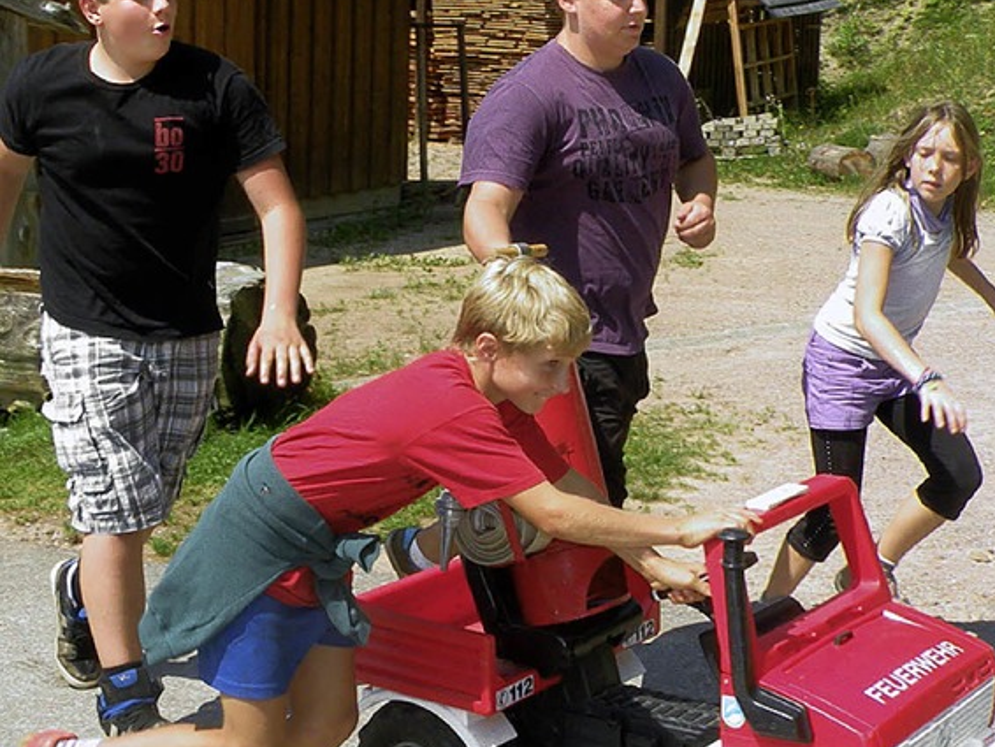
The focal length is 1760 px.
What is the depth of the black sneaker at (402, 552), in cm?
449.2
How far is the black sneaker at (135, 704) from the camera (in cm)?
437.5
